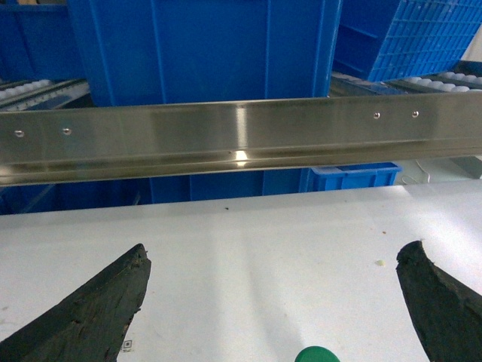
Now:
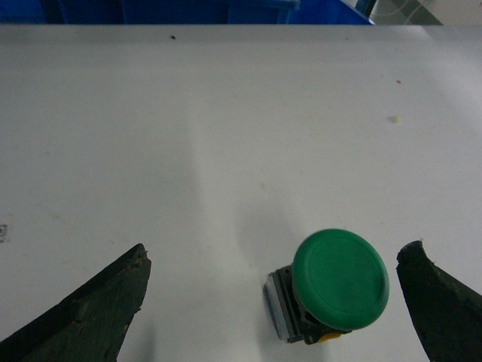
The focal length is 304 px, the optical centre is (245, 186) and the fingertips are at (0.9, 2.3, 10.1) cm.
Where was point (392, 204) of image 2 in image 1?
[377, 329]
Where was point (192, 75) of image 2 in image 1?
[239, 236]
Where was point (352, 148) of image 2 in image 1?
[349, 286]
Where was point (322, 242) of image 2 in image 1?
[309, 354]
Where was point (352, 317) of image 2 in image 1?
out of view
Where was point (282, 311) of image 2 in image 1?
out of view
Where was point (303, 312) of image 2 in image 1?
out of view
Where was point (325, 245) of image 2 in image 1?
[311, 355]
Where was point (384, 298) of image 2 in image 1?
out of view
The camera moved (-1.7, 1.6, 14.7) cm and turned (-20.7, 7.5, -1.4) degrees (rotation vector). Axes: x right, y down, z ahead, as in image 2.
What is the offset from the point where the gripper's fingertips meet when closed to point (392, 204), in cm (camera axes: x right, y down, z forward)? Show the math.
Match in image 1: (377, 329)
Lens distortion: small
Corrected for the turn = (377, 329) rotated by (20.7, -7.5, 1.4) degrees = (320, 209)
Disparity in x = 320 - 392 = -72 px
Pixels from centre = 320 - 245 = 75 px
Depth = (focal length * move right - pixels from centre * move ahead) / disparity = (304 * (-1.7) - 75 * 14.7) / (-72) = (-516.8 - 1102.5) / (-72) = -1619.3 / (-72) = 22.5 cm
Right of the camera = (x - centre x) * depth / focal length = (392 - 245) * 22.5 / 304 = 10.9 cm
Down from the camera = (y - centre y) * depth / focal length = (204 - 186) * 22.5 / 304 = 1.3 cm
From the fingertips = (right, down, depth) - fingertips = (10.9, 1.3, 22.5) - (0.9, 2.3, 10.1) = (10.0, -1.0, 12.4) cm
Is that point where the fingertips would close? no
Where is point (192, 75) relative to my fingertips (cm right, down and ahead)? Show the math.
Match in image 1: (239, 236)
Lens distortion: small
Corrected for the turn = (239, 236) rotated by (20.7, -7.5, 1.4) degrees = (198, 124)
Disparity in y = 124 - 75 = 49 px
Pixels from centre = 124 - 186 = -62 px
Depth = (focal length * move down - pixels from centre * move ahead) / disparity = (304 * 1.6 - (-62) * 14.7) / 49 = (486.4 - (-911.4)) / 49 = 1397.8 / 49 = 28.5 cm
Right of the camera = (x - centre x) * depth / focal length = (192 - 245) * 28.5 / 304 = -5.0 cm
Down from the camera = (y - centre y) * depth / focal length = (75 - 186) * 28.5 / 304 = -10.4 cm
From the fingertips = (right, down, depth) - fingertips = (-5.0, -10.4, 28.5) - (0.9, 2.3, 10.1) = (-5.9, -12.7, 18.4) cm
Is that point where the fingertips would close? no
